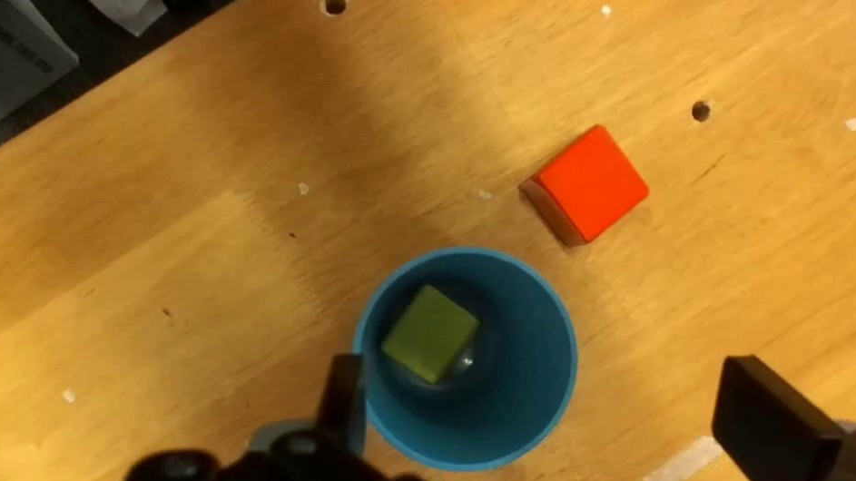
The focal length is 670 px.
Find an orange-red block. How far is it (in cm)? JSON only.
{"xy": [592, 186], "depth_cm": 30.2}
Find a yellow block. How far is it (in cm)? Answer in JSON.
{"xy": [431, 335], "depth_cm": 29.1}
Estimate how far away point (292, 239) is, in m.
0.325
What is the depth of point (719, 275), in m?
0.341
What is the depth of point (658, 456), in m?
0.342
